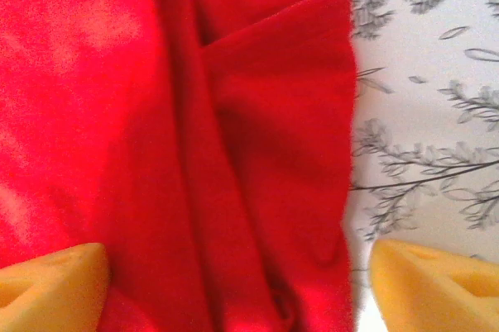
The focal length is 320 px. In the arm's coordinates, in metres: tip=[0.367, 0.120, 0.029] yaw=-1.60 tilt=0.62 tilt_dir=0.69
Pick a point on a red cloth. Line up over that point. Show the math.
Red cloth: at (161, 108)
Spot straight below the gripper: (252, 247)
Offset right in the image ≈ -0.027 m
Offset up in the image ≈ 0.044 m
Image right, in the arm's axes = (cos(yaw), sin(yaw)) = (cos(-1.60), sin(-1.60)) = (-0.029, -1.000)
Image up, in the arm's axes = (-sin(yaw), cos(yaw)) = (1.000, -0.029)
Move = offset right × image right + offset up × image up = -0.027 × (-0.029, -1.000) + 0.044 × (1.000, -0.029) = (0.045, 0.026) m
New position = tip + move = (0.367, 0.120) + (0.045, 0.026) = (0.412, 0.146) m
Length of the move = √(0.045² + 0.026²) = 0.052 m
Already lined up (within 0.02 m)? 0.052 ≥ 0.02, so no
